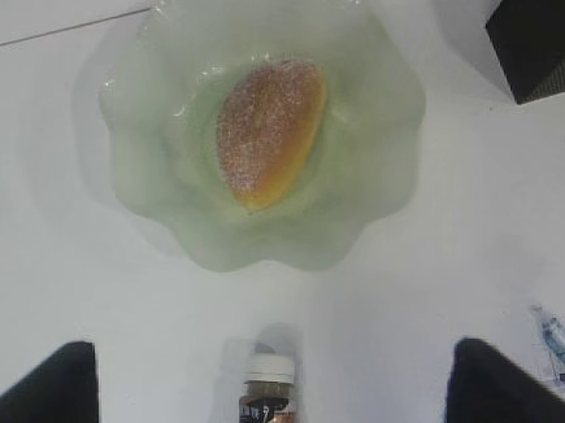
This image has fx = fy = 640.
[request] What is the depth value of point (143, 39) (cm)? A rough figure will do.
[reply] 44
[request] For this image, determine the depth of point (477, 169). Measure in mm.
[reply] 488
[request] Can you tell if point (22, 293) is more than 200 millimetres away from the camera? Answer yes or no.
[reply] Yes.
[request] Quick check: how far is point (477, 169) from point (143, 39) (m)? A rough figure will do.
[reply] 0.26
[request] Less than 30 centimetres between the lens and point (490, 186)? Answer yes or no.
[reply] No.
